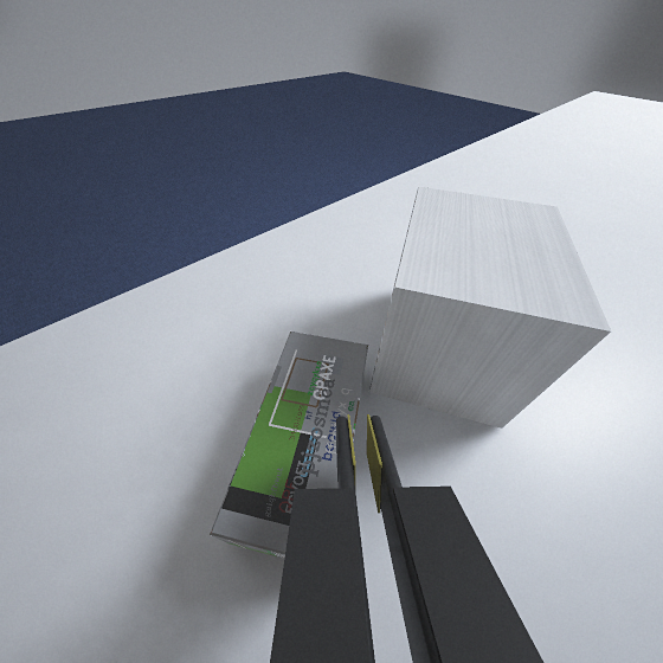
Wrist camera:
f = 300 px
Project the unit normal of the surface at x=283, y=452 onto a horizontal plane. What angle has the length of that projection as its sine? Approx. 0 degrees.
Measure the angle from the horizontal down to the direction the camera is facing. Approx. 49 degrees.
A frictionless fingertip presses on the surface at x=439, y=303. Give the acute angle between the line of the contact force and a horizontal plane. Approx. 1 degree.
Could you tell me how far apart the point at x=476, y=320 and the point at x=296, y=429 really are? Approx. 0.086 m.
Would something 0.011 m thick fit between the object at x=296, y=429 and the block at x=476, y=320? Nope.
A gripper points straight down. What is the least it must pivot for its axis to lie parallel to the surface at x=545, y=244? Approx. 90 degrees.
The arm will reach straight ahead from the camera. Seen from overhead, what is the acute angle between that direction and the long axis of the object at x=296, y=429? Approx. 10 degrees.
